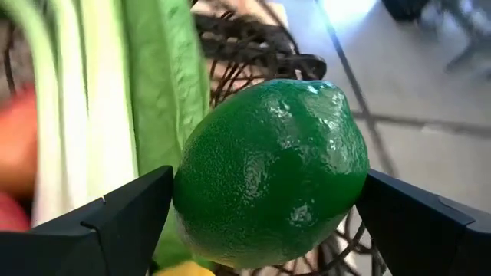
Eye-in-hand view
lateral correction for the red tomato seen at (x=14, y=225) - left
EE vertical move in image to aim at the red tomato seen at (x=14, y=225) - down
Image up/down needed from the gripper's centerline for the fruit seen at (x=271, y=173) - up
